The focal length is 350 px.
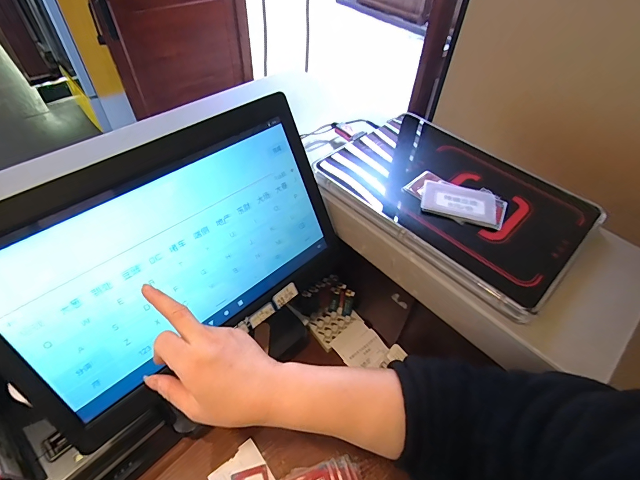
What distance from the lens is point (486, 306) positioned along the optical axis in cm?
39.1

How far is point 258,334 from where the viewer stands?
58.9cm

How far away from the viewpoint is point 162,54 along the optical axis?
2.30 metres

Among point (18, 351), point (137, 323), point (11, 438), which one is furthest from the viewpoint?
point (11, 438)

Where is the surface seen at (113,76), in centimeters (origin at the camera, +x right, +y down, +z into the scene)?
(-131.6, -104.3, 225.0)

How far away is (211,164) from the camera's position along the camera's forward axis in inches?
15.74

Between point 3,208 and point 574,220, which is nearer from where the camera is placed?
point 3,208

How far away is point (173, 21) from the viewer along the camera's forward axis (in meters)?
2.25

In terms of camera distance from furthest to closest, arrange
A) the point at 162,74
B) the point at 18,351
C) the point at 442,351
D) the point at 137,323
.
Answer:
the point at 162,74 > the point at 442,351 > the point at 137,323 > the point at 18,351

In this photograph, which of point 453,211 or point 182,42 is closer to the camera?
point 453,211

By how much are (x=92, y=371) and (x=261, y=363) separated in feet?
0.58

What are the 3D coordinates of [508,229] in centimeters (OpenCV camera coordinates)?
(23.1, -1.2, 43.4)

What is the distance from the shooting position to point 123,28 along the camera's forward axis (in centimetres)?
204.9

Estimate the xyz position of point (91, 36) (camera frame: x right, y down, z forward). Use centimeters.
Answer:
(-134.1, -119.4, 207.7)

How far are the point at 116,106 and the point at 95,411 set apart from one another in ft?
8.51

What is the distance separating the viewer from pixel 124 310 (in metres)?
0.36

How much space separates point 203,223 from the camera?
0.40 metres

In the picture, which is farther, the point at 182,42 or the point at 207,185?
the point at 182,42

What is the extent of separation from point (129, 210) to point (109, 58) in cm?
236.7

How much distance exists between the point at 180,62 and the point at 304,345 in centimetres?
243.1

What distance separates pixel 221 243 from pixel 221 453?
0.35m

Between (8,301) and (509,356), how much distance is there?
0.49m

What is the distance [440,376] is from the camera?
1.059 ft
